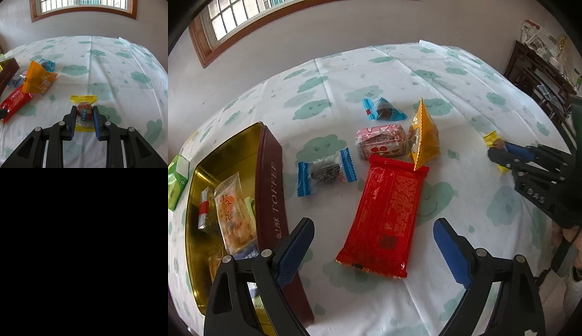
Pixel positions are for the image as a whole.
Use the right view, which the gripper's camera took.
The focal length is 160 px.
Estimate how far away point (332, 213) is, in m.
0.151
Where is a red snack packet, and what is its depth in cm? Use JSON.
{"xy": [388, 217], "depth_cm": 13.4}
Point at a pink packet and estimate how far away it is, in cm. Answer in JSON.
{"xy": [381, 140], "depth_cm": 15.1}
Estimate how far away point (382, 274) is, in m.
0.116
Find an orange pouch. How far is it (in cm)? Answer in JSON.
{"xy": [422, 139], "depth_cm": 14.2}
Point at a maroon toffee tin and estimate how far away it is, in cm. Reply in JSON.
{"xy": [271, 186], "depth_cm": 13.7}
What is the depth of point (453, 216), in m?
0.142
